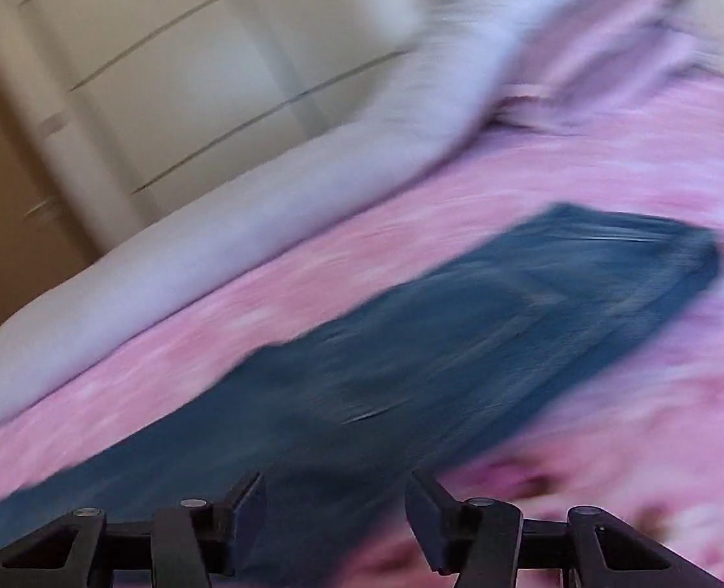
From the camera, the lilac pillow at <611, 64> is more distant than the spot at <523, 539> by 51.1 centimetres.
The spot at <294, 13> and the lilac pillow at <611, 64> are 167.7 centimetres apart.
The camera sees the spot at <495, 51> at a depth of 60.5 centimetres.
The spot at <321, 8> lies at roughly 185.4 centimetres from the camera.
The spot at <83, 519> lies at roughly 7.4 centimetres from the camera.
